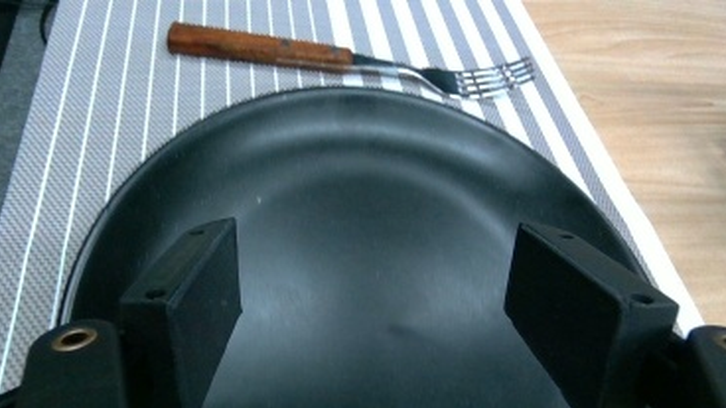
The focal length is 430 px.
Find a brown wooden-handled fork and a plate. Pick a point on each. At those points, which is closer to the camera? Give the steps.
Brown wooden-handled fork: pixel (194, 40), depth ≈ 22.2 cm
Plate: pixel (383, 377), depth ≈ 15.7 cm
Comparison: 15.7 < 22.2
Answer: plate
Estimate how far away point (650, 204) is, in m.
0.233
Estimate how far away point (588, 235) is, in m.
0.185
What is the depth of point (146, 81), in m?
0.215
